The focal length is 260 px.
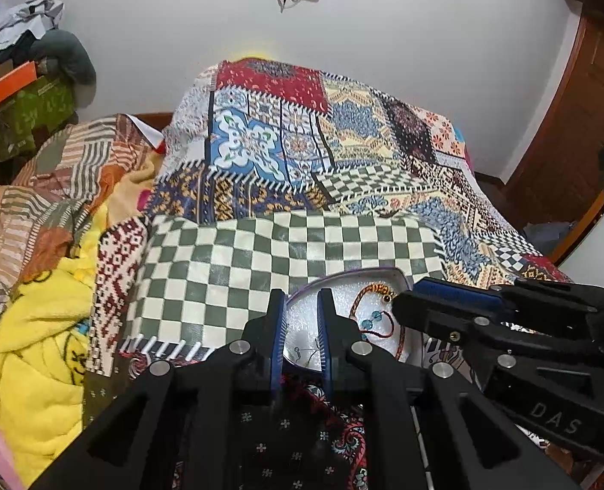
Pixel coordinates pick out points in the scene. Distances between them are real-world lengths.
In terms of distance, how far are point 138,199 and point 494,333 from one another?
0.421 m

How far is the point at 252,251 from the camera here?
19.2cm

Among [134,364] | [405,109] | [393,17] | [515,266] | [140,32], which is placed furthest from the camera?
[393,17]

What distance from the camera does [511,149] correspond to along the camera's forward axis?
5.148ft

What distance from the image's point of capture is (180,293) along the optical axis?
160 millimetres

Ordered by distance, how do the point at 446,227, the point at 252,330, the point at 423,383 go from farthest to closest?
the point at 446,227
the point at 252,330
the point at 423,383

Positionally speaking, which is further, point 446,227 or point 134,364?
point 446,227

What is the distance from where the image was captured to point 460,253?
23.3 centimetres

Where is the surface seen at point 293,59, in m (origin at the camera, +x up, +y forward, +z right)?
(0.875, 1.024, -0.044)

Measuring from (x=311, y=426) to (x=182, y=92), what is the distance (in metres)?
1.387

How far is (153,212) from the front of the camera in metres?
0.301

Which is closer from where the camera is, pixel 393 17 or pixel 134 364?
pixel 134 364

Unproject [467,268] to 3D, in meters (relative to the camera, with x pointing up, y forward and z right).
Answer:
(-0.026, 0.229, 0.167)

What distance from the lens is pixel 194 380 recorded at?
0.065 meters

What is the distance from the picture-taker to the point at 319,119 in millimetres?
483

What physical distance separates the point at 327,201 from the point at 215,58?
1091mm

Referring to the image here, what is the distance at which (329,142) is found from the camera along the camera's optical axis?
17.76 inches

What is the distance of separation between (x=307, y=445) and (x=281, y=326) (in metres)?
0.100

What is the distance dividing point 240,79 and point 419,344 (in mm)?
493

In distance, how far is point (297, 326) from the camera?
158 mm

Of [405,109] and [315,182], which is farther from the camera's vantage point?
[405,109]

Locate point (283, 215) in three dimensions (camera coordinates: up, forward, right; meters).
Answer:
(0.025, 0.222, -0.015)

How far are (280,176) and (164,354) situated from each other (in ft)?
0.977
